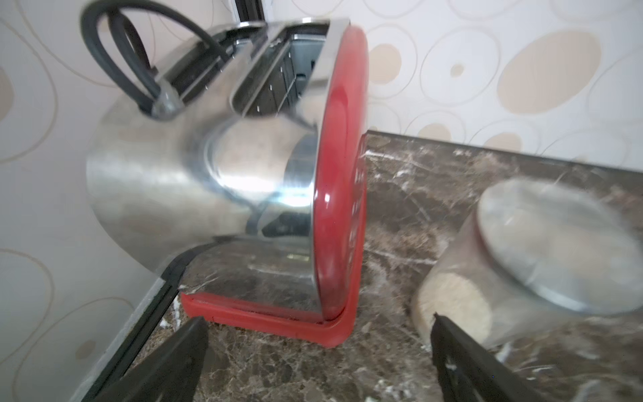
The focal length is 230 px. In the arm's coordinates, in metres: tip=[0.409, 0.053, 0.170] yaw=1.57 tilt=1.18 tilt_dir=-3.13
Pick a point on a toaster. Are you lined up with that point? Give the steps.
Toaster: pixel (223, 166)
Going straight down, the gripper lands at: (322, 371)
Gap right in the picture ≈ -0.046 m
Gap up in the picture ≈ 0.061 m
Picture right, in the arm's axes = (cos(yaw), sin(yaw)) = (cos(1.57), sin(1.57)) = (0.001, 1.000)
Picture up, in the arm's axes = (-sin(yaw), cos(yaw)) = (-1.000, 0.001)
Move = gap right × picture right + gap up × picture up = -0.046 × (0.001, 1.000) + 0.061 × (-1.000, 0.001) = (-0.061, -0.046) m
Target = tip + move = (0.409, 0.053) + (-0.061, -0.046) = (0.348, 0.007) m
Length of the move = √((-0.061)² + (-0.046)²) = 0.076 m
Lined up (within 0.02 m)? 0.076 ≥ 0.02, so no
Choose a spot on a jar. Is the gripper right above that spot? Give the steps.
Jar: pixel (543, 250)
Going straight down, the gripper lands at: (322, 371)
Gap right in the picture ≈ 0.109 m
Gap up in the picture ≈ 0.029 m
Picture right, in the arm's axes = (cos(yaw), sin(yaw)) = (cos(1.57), sin(1.57)) = (0.001, 1.000)
Picture up, in the arm's axes = (-sin(yaw), cos(yaw)) = (-1.000, 0.001)
Move = gap right × picture right + gap up × picture up = 0.109 × (0.001, 1.000) + 0.029 × (-1.000, 0.001) = (-0.029, 0.109) m
Target = tip + move = (0.409, 0.053) + (-0.029, 0.109) = (0.380, 0.162) m
Length of the move = √((-0.029)² + 0.109²) = 0.113 m
Lined up (within 0.02 m)? 0.113 ≥ 0.02, so no
